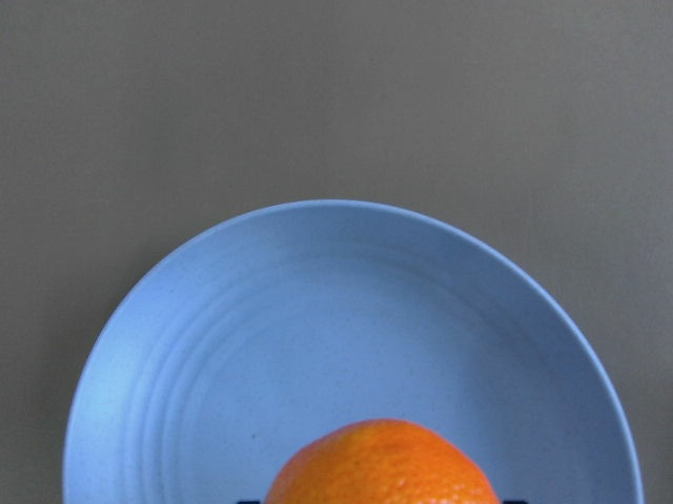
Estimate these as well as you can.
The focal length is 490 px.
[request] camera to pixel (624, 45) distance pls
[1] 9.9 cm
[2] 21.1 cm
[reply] 2
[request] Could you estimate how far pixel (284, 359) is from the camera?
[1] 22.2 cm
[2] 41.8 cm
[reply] 1
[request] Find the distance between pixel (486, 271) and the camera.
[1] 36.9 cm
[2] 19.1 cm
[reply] 2
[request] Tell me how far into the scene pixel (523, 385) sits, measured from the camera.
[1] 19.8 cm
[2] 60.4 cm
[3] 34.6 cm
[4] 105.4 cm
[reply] 1
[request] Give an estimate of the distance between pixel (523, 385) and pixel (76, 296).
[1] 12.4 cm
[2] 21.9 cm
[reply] 2
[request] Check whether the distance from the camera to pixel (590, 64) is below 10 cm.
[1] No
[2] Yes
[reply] 1
